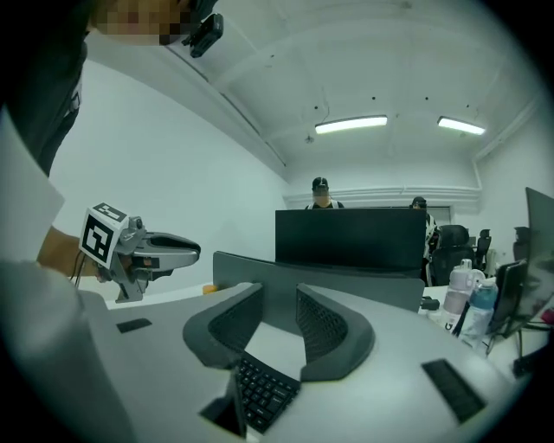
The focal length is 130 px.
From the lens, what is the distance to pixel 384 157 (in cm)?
229.1

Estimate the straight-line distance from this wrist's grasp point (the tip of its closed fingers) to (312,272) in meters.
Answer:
0.29

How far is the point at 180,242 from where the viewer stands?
19.9 centimetres

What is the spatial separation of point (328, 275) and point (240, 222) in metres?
1.69

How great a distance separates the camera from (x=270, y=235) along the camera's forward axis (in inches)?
99.78

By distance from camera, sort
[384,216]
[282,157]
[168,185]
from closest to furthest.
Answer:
[384,216]
[168,185]
[282,157]

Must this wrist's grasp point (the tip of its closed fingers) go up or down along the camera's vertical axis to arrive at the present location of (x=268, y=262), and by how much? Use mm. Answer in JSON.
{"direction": "down", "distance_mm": 98}

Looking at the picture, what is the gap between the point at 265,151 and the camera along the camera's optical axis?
2.74 meters

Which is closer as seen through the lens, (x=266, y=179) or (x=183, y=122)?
(x=183, y=122)

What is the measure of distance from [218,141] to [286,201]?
2.09 m

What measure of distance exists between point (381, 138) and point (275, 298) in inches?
136.18

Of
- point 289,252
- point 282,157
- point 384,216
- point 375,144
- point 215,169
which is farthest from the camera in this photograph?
point 282,157

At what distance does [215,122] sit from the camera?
1619mm

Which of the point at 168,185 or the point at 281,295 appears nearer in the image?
the point at 281,295

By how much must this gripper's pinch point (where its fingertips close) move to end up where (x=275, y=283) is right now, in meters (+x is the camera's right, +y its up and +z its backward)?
(-0.001, -0.160, -0.298)

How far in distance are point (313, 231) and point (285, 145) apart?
3.14 m

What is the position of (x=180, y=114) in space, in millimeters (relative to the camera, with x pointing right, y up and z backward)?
(-1159, 1242, -1069)

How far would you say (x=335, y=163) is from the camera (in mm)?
2867

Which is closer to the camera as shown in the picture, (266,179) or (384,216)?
(384,216)

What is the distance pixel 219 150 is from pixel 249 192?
2.642 ft

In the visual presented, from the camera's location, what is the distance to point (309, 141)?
2233 millimetres

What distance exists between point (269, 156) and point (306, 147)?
961mm

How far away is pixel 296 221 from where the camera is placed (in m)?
0.53

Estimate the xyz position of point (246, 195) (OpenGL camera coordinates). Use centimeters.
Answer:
(-51.1, 38.6, -202.5)

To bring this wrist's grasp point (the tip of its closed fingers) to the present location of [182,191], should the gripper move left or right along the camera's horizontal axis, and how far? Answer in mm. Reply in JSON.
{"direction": "left", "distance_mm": 985}

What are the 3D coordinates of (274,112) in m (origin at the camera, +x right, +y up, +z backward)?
(-0.067, 2.103, -2.126)

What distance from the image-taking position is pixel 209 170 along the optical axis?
1461mm
